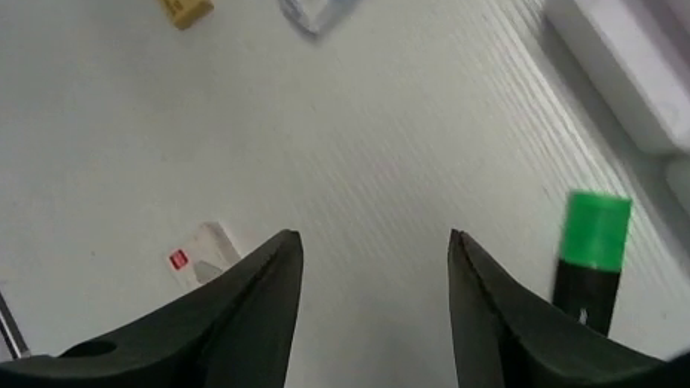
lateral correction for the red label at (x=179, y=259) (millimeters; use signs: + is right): -108
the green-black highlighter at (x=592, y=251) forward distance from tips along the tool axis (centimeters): 5.6
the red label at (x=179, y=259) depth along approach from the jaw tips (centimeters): 7.5
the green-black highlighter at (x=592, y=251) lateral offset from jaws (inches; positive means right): 3.6
